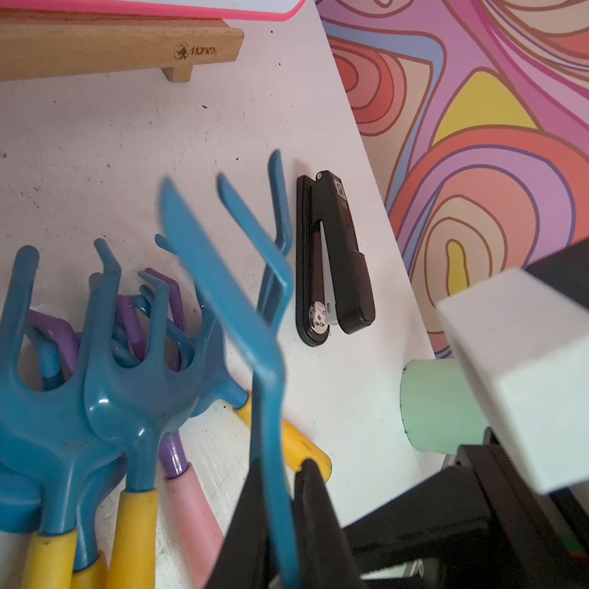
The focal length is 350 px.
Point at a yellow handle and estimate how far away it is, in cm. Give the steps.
Position in the image: (132, 558)
Edge pixels: (114, 544), (155, 545)
Span in pixels = sqrt((155 - 114)**2 + (545 - 544)**2) = 41 px
Physical span ~ 1.8 cm
Distance = focal length * physical span / span in pixels = 350 * 1.8 / 41 = 15.4 cm
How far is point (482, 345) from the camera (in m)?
0.067
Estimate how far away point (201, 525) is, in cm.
20.0
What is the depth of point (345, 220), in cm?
32.2
